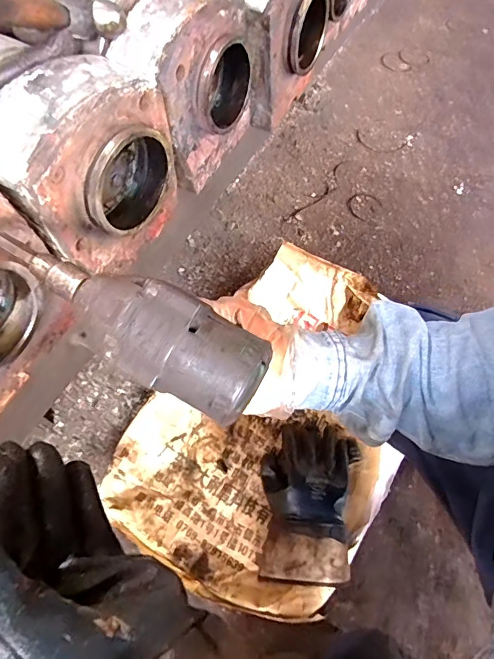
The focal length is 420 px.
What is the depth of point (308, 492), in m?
0.662
